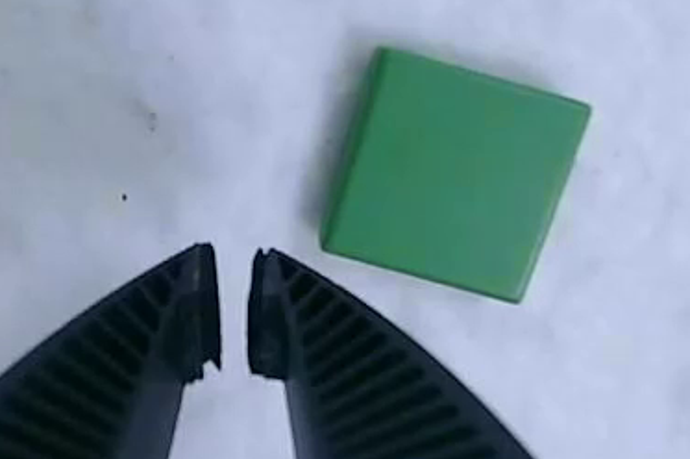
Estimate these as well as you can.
the green square grip opening: 4 centimetres
